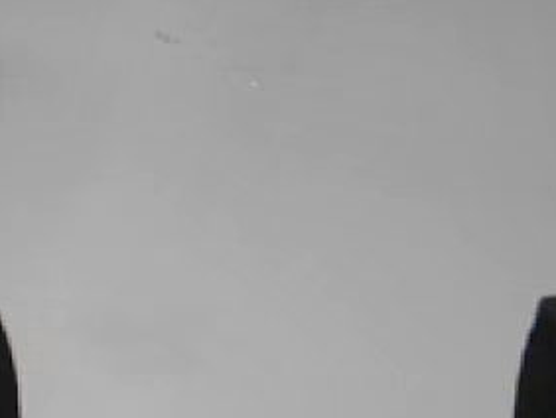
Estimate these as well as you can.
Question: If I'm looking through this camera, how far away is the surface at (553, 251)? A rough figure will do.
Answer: 38 centimetres or so.

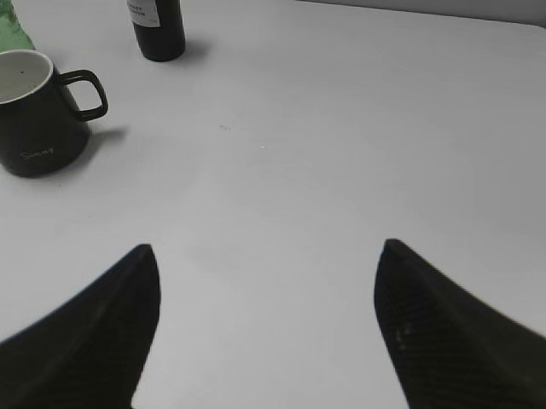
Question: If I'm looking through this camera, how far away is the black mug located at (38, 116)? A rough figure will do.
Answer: 36 centimetres or so.

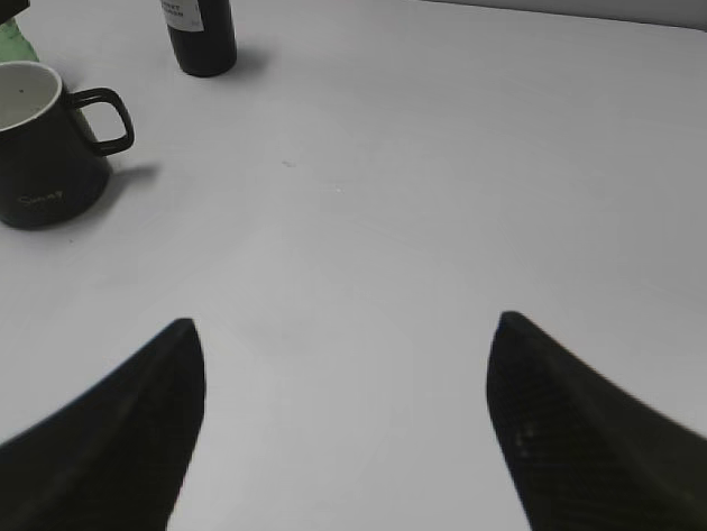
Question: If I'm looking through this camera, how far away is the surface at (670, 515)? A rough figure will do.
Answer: 6 centimetres or so.

